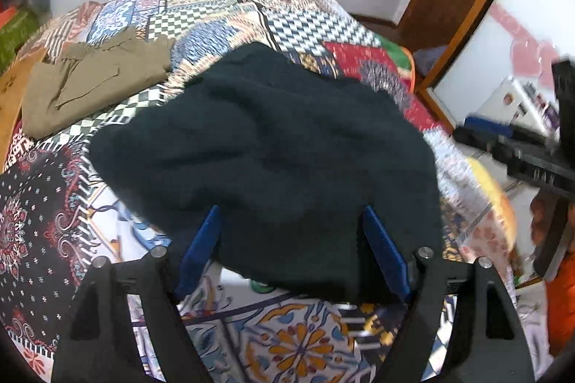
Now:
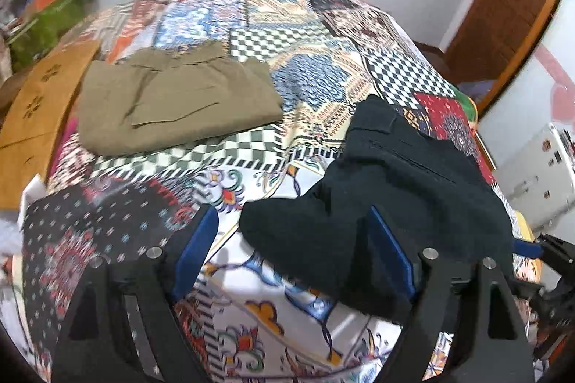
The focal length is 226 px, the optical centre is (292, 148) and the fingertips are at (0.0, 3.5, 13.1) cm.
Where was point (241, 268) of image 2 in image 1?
[109, 210]
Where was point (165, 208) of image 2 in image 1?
[63, 161]
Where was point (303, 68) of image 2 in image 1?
[194, 32]
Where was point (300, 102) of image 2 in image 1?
[181, 60]
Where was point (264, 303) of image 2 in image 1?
[118, 239]
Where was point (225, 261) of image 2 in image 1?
[101, 205]
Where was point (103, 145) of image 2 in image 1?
[36, 129]
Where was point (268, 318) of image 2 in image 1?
[117, 253]
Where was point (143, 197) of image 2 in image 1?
[54, 160]
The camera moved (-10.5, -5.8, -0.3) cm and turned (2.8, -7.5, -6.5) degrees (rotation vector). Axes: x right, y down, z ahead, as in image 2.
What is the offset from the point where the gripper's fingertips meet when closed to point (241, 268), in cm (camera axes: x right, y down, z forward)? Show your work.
Same point in image 1: (109, 210)
Lens distortion: too large to triangulate
Estimated depth ≈ 16.9 cm
Right of the camera ≈ -4.4 cm
Down from the camera ≈ 10.2 cm
From the fingertips = (right, down, depth) - fingertips = (-4.4, 10.2, 16.9) - (0.0, 3.5, 13.1) = (-4.4, 6.7, 3.8) cm
Between the fingers? no
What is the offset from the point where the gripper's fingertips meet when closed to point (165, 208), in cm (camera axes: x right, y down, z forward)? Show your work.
Same point in image 1: (63, 161)
Lens distortion: too large to triangulate
Estimated depth ≈ 17.4 cm
Right of the camera ≈ -11.3 cm
Down from the camera ≈ 5.3 cm
From the fingertips = (right, down, depth) - fingertips = (-11.3, 5.3, 17.4) - (0.0, 3.5, 13.1) = (-11.3, 1.8, 4.3) cm
Between the fingers? no
